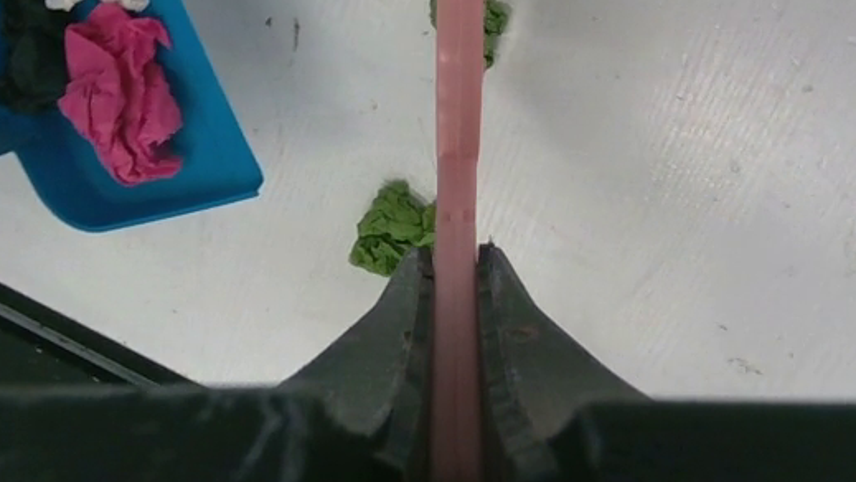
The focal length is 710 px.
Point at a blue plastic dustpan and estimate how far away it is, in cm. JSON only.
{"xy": [91, 202], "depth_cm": 33.9}
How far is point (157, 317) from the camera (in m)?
0.443
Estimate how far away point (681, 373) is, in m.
0.376
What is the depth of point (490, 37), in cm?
35.3
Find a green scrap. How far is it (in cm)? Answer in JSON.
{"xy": [393, 230], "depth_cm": 37.4}
